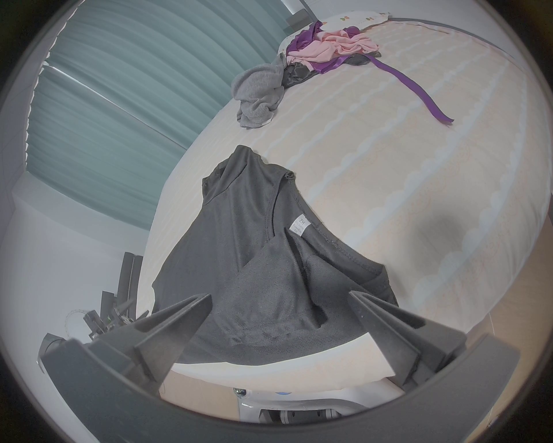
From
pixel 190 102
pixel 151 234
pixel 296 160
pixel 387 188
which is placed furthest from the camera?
pixel 190 102

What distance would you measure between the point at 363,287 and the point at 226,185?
0.299m

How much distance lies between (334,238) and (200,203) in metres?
0.368

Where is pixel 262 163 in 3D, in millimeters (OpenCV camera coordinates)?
(-24, -101, 249)

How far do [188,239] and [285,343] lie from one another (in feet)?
1.070

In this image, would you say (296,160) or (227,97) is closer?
(296,160)

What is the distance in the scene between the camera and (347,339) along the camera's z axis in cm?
9.9

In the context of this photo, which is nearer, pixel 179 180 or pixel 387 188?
pixel 387 188

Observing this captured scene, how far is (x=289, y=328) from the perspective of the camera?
12.8 centimetres

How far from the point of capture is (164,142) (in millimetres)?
1234

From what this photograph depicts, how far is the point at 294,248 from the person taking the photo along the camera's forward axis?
0.534 ft

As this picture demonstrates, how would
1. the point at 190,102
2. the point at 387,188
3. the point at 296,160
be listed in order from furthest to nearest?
1. the point at 190,102
2. the point at 296,160
3. the point at 387,188

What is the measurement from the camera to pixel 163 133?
1164mm

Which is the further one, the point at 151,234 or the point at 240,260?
the point at 151,234

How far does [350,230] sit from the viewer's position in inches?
5.49

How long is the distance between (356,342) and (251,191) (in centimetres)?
24.1

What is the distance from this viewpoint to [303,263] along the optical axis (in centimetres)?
15.0

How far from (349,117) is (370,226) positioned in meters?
0.176

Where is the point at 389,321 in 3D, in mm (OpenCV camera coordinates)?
(52, 46, 51)

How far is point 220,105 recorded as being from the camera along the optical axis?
1.177m

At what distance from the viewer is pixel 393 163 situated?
129mm

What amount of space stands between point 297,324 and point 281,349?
1.51 inches

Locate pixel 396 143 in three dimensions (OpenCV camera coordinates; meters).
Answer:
(0.140, -0.091, 0.132)
